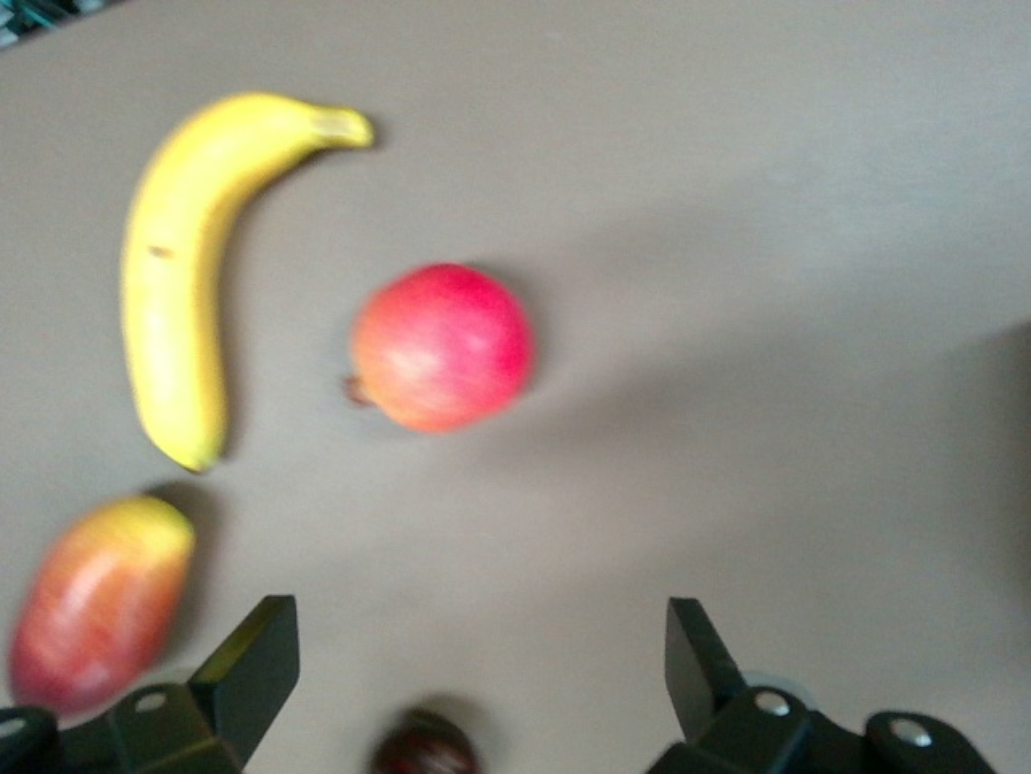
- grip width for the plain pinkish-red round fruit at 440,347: 81 mm.
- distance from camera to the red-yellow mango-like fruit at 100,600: 285 mm.
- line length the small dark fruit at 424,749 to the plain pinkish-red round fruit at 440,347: 200 mm.
